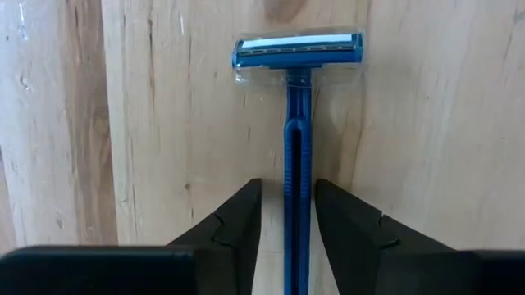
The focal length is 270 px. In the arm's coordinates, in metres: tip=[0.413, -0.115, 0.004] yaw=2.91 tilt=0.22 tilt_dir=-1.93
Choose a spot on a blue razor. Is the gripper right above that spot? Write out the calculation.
Blue razor: pixel (297, 165)
Where the gripper would land: (288, 195)
Error right in the picture ≈ 0.001 m
Error up in the picture ≈ 0.017 m
Picture right, in the arm's axes = (cos(yaw), sin(yaw)) = (cos(2.91), sin(2.91)) = (-0.973, 0.230)
Picture up, in the arm's axes = (-sin(yaw), cos(yaw)) = (-0.230, -0.973)
Move = error right × picture right + error up × picture up = 0.001 × (-0.973, 0.230) + 0.017 × (-0.230, -0.973) = (-0.005, -0.016) m
Goal = tip + move = (0.413, -0.115) + (-0.005, -0.016) = (0.408, -0.131) m
Length of the move = √((-0.005)² + (-0.016)²) = 0.017 m
Lined up (within 0.02 m)? 0.017 < 0.02, so yes
